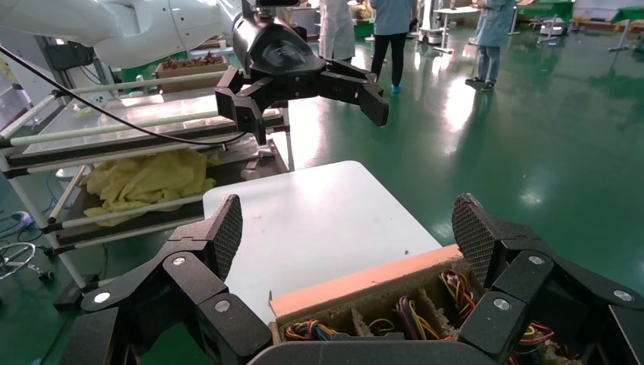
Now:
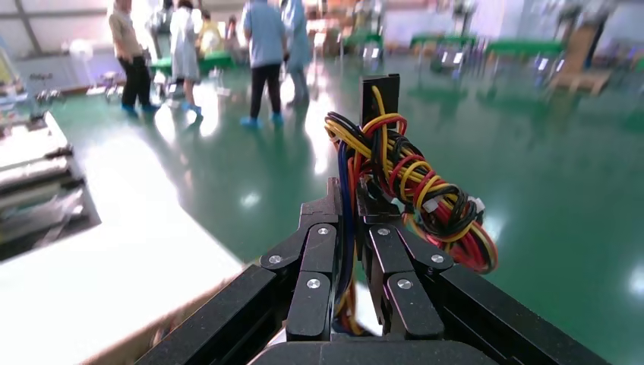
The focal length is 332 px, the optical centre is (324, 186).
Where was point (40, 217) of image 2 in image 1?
[242, 150]
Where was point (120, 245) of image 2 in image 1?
[326, 189]
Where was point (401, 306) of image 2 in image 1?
on the gripper
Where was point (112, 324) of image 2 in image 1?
[331, 251]
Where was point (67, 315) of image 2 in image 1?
[298, 235]
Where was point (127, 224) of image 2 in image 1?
[329, 172]
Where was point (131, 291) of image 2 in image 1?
[342, 229]
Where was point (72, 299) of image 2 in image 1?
[299, 224]
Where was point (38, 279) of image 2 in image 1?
[272, 201]
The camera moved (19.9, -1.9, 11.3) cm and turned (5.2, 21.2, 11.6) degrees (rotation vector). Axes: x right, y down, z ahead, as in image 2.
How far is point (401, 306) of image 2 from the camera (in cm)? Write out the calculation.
Same point in image 1: it moves with the camera, so can't triangulate
Depth ≈ 8.3 cm
